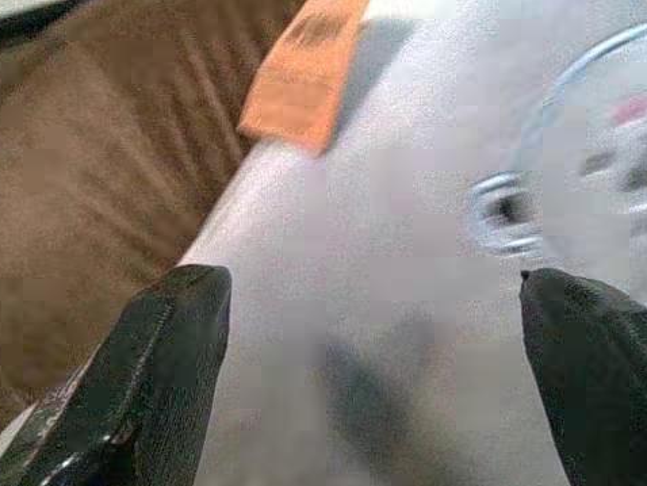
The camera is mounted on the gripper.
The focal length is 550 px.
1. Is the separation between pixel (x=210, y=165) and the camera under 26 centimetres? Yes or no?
No
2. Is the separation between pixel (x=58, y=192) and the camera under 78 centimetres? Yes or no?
Yes
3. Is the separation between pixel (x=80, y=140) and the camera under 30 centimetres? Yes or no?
No
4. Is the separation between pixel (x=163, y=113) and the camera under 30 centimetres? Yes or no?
No
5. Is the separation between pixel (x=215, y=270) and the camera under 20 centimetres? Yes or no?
Yes
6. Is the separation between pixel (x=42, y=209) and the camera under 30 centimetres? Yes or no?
No
